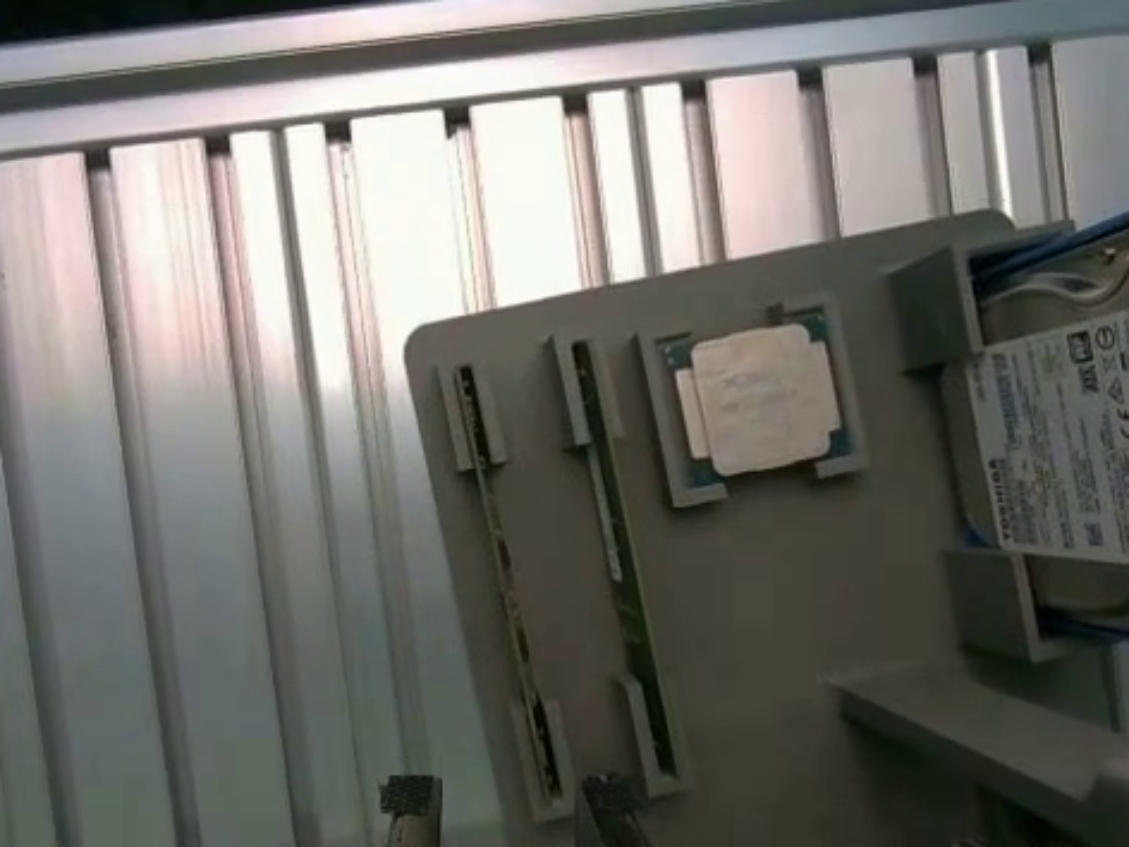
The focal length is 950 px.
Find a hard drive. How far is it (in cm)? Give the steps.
Pixel: (1091, 417)
Endpoints: (1087, 230), (1087, 628)
Apparent size = 628 − 230 = 398 px
Actual size ≈ 10.6 cm
Depth = focal length × actual size / apparent size = 950 × 10.6 / 398 = 25.3 cm
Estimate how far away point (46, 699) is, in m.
0.311
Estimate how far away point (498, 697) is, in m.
0.307
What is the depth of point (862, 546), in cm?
30.8
